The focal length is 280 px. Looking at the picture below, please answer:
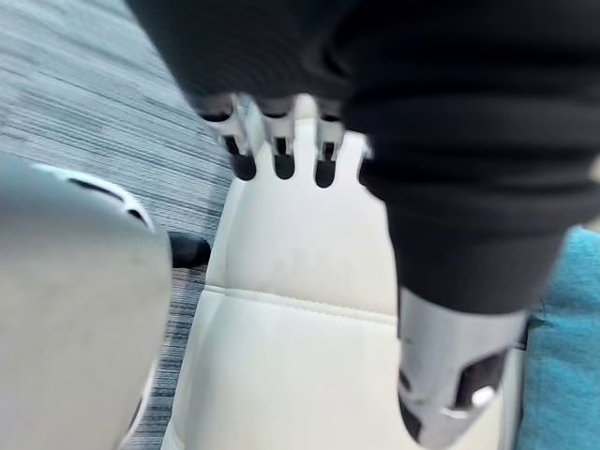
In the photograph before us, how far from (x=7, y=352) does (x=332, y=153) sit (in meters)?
0.201

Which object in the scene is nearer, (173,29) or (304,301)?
(173,29)

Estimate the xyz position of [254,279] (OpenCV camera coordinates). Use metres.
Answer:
(-0.060, 0.051, 0.319)

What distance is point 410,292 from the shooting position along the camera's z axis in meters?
0.064

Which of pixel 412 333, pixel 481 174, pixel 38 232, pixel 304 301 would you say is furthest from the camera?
pixel 304 301

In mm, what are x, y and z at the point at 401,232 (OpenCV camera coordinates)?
(20, 0, 59)

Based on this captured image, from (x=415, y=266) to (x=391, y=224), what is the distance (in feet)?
0.034

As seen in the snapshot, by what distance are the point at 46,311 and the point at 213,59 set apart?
163 mm

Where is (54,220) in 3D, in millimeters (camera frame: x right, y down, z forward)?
(-142, -8, 159)

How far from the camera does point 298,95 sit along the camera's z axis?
2.85 inches

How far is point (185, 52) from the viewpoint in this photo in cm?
6.4

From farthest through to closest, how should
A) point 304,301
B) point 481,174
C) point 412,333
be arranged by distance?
point 304,301, point 412,333, point 481,174

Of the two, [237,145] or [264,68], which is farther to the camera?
[237,145]

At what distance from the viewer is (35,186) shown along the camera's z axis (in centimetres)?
16.0

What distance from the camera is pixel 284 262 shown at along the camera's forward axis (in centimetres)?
31.4

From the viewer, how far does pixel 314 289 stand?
0.295 m

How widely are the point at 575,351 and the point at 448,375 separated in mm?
325

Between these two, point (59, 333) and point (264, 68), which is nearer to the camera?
point (264, 68)

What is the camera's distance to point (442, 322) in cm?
6.2

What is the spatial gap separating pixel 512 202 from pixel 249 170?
149 mm

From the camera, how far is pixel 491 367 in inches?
2.71

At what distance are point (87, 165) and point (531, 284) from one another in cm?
65.1

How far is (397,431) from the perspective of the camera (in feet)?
0.737
